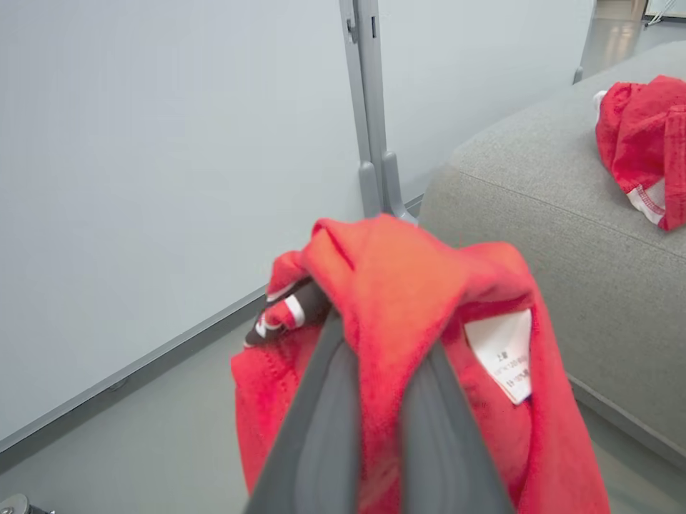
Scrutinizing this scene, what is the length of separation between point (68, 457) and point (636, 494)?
0.838 m

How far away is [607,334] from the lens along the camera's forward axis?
0.367 metres

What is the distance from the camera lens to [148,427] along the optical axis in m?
0.598

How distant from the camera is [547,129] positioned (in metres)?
0.478

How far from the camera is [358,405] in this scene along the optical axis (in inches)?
2.66

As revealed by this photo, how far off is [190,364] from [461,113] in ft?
2.748

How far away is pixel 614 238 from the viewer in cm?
34.5

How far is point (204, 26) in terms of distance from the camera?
1.506 ft

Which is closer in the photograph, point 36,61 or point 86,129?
point 36,61

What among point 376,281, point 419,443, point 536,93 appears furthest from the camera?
point 536,93

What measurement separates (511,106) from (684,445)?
92.0 cm

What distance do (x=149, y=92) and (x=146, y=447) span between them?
53.3cm

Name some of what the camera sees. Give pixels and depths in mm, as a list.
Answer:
- bunched red shirt [410, 285]: 78 mm

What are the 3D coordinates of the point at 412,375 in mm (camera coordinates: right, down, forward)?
(14, 23, 68)

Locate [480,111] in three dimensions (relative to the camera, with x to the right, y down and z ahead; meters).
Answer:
(0.370, -0.392, 0.904)

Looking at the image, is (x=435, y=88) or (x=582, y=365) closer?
(x=582, y=365)

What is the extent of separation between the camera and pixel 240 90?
0.525 meters

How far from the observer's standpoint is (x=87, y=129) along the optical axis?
0.437m
